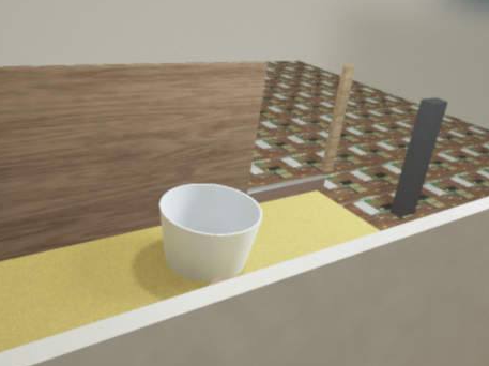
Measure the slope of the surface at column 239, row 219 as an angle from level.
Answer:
81 deg
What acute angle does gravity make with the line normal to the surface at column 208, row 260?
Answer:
80 deg
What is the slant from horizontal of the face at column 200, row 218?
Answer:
80 deg
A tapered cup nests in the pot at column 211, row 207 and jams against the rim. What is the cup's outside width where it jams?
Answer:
0.22 metres
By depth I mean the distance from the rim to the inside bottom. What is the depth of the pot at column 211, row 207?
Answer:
0.13 metres
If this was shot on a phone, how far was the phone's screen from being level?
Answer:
64 deg
